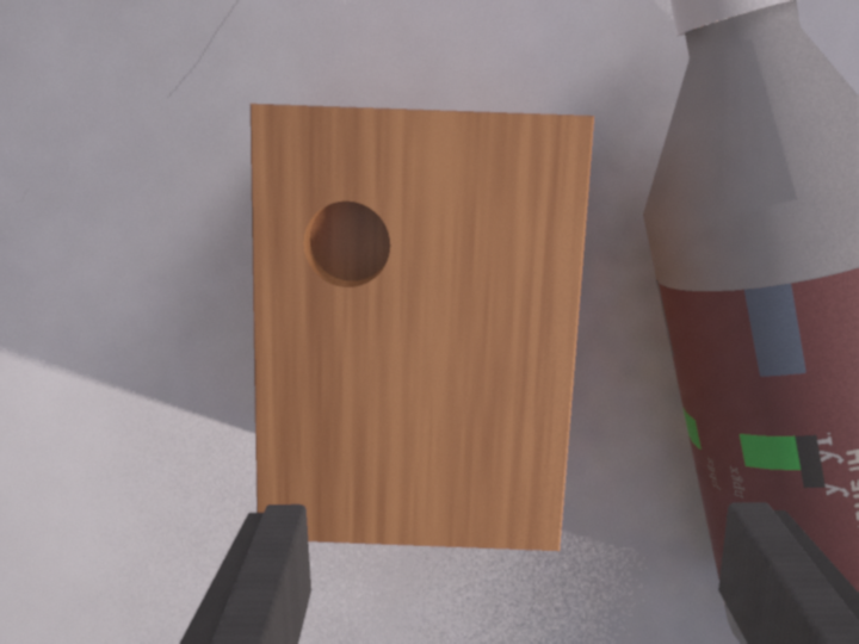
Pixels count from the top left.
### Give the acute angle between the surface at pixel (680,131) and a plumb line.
12°

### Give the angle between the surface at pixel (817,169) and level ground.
27°

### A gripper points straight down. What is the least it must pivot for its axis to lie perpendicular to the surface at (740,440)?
53°

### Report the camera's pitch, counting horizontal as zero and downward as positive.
77°

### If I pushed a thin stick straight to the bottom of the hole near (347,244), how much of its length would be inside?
0.9cm

